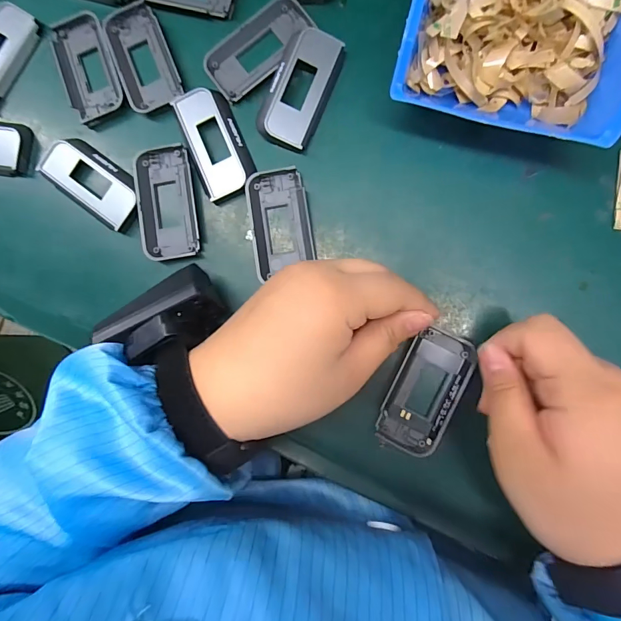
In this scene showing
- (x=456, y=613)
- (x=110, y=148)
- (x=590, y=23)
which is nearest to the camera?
(x=456, y=613)

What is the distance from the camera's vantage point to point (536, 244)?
0.789ft

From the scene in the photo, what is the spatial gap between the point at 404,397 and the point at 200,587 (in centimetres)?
14.5

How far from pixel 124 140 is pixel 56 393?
17.3cm

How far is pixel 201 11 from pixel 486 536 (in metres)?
0.389

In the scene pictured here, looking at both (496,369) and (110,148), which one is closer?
(496,369)

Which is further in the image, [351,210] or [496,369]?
[351,210]

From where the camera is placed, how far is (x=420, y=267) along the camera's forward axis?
0.821ft

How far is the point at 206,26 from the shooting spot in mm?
258

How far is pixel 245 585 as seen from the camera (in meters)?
0.164

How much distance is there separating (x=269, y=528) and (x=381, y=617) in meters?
0.058

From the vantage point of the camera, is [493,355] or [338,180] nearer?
[493,355]

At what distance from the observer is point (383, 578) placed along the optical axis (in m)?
0.188

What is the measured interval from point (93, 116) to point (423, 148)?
8.86 inches

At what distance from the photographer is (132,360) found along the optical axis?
217 millimetres

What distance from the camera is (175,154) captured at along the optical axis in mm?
260

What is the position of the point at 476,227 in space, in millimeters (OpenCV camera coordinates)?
(105, -53, 244)

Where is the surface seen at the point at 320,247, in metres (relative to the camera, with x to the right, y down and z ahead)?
(0.007, -0.042, 0.256)

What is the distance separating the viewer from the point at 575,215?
0.239m

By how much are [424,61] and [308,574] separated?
280 millimetres

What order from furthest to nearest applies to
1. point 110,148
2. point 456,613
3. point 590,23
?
point 110,148
point 590,23
point 456,613

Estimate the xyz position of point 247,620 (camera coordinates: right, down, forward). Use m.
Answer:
(-0.023, 0.112, 0.156)

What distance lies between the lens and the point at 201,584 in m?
0.161
